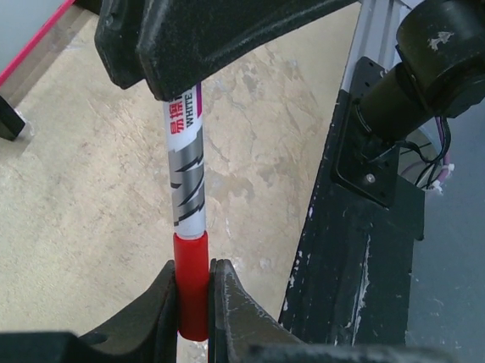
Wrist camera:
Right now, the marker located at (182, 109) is 75 millimetres from the gripper tips.
